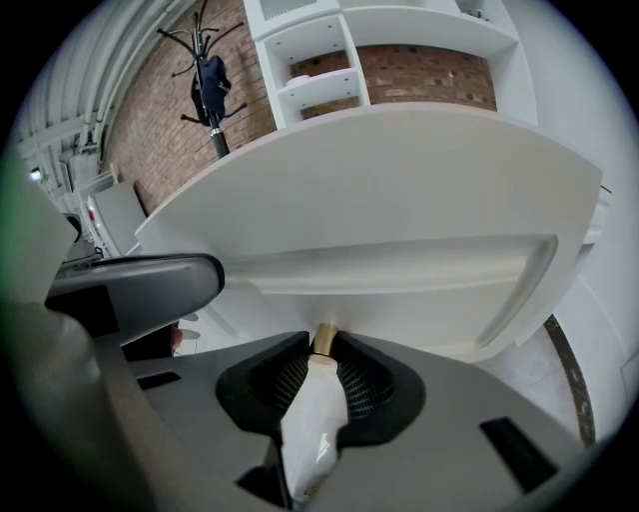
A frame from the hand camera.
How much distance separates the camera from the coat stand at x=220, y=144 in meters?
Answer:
around 0.436 m
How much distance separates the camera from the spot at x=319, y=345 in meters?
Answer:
around 0.095 m
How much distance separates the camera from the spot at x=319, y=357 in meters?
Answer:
around 0.093 m
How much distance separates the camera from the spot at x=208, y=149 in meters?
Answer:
around 0.736 m
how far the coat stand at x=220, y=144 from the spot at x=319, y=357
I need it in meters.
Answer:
around 0.726 m
